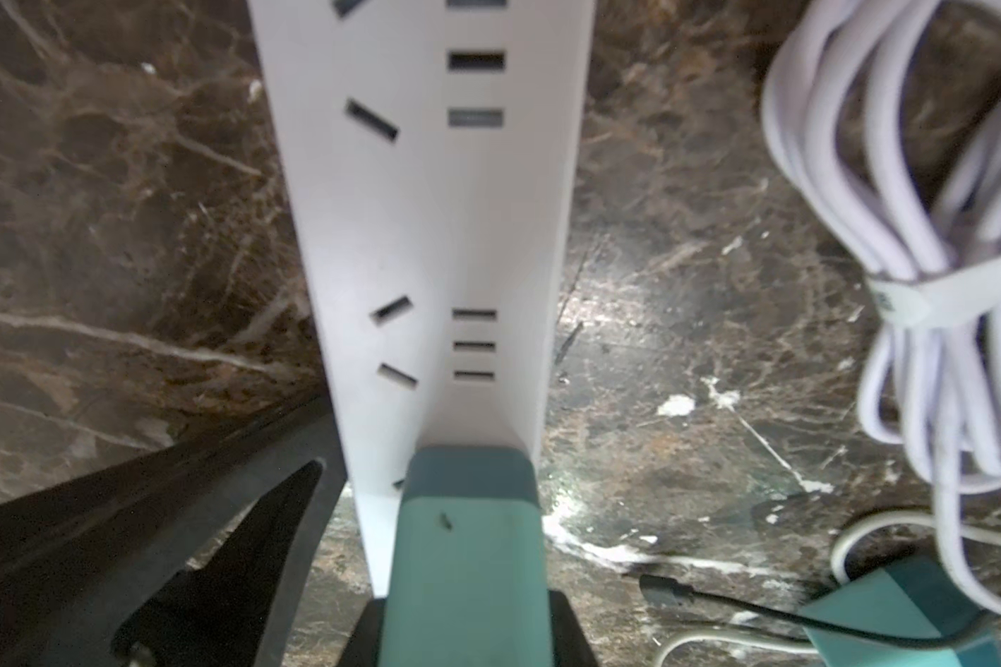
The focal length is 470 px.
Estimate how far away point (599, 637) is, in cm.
20.5
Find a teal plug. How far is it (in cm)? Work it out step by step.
Location: (463, 552)
Edges: (382, 610), (549, 610)
Size in the image = 549 − 382 = 167 px
Actual size ≈ 2.6 cm
Depth = focal length × actual size ÷ size in the image = 470 × 2.6 ÷ 167 = 7.3 cm
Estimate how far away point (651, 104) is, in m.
0.090
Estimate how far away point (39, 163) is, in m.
0.103
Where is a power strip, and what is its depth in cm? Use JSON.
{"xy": [421, 185], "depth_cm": 6.9}
